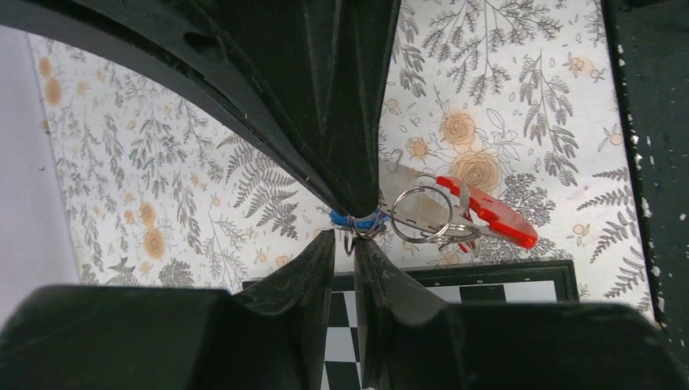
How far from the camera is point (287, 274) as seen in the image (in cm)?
9.6

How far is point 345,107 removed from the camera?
0.11m

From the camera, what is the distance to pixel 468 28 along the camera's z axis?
293mm

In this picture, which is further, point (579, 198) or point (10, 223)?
point (10, 223)

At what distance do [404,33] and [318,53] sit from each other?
0.25 metres

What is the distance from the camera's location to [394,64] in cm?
32.0

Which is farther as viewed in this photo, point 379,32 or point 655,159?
point 655,159

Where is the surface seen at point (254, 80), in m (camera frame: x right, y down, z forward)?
(-0.021, -0.027, 0.080)

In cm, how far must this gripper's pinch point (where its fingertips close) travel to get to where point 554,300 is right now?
21.3

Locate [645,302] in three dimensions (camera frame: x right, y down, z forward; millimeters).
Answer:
(228, 79, 263)

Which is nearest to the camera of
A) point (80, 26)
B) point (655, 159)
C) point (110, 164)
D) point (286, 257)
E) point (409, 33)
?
point (80, 26)

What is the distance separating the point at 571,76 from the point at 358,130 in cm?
23.9

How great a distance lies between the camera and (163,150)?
17.47 inches

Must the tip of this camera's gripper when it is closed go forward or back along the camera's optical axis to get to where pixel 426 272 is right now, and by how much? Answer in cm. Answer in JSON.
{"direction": "forward", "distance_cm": 15.8}

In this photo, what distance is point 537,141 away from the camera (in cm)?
28.1

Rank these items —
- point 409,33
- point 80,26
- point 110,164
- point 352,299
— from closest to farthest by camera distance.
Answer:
point 80,26 < point 409,33 < point 352,299 < point 110,164

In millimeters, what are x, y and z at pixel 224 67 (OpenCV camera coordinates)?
(-27, -29, 76)

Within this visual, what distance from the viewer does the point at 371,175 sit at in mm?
123

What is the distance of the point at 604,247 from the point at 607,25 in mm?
167

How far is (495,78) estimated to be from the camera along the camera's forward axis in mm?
288

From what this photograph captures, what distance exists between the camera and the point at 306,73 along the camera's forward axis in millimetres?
98

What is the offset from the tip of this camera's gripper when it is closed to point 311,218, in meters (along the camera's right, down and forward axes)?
(-0.034, 0.003, 0.219)

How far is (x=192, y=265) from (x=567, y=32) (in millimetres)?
459

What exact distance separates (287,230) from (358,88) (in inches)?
11.24

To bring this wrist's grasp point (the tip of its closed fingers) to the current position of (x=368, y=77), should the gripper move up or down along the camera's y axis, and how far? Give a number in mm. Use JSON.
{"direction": "up", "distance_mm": 58}

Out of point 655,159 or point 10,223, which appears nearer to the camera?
point 655,159

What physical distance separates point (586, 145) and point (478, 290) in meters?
0.14
